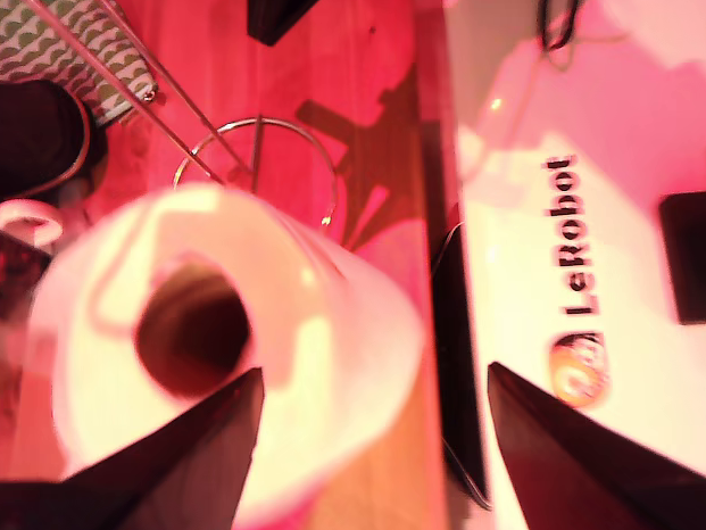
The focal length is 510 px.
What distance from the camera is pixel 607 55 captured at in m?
0.380

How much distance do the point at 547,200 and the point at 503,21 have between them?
153mm

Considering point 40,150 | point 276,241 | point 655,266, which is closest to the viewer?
point 276,241

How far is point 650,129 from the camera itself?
14.19 inches

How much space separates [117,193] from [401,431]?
0.965ft

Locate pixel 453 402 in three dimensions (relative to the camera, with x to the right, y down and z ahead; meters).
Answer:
(0.067, 0.092, 0.343)

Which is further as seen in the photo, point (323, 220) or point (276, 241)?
point (323, 220)

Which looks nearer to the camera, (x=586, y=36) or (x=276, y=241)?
(x=276, y=241)

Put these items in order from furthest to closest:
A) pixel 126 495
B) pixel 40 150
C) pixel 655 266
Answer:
pixel 40 150, pixel 655 266, pixel 126 495

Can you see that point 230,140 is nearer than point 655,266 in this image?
No

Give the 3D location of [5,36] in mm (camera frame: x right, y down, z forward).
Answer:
(-301, -197, 447)

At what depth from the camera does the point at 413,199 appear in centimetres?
38.2

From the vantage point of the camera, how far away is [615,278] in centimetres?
34.0

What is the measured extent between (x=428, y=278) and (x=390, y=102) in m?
0.144

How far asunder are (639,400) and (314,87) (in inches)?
12.82

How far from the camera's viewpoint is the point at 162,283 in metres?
0.170

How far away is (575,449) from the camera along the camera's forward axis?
8.8 cm

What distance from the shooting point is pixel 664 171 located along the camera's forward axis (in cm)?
35.1

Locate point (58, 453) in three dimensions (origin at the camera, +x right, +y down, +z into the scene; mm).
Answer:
(-214, 137, 376)

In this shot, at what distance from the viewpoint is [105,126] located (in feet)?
1.458

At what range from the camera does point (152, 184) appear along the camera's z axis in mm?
423

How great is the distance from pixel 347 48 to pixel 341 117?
0.062 m

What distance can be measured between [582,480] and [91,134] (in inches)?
17.20
